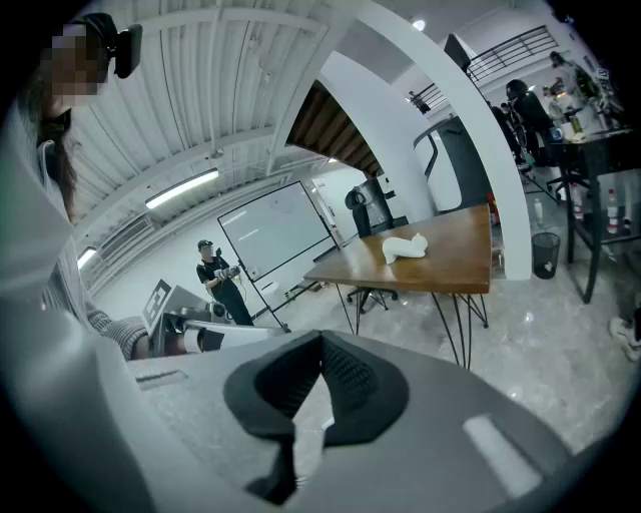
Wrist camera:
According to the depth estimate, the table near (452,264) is 32 centimeters from the camera.
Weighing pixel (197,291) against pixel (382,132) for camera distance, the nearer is pixel (382,132).
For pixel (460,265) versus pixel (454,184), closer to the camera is pixel (460,265).
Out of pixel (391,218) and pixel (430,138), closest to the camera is pixel (430,138).
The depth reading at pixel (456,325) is 78 centimeters.
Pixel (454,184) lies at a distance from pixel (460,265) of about 137 centimeters.
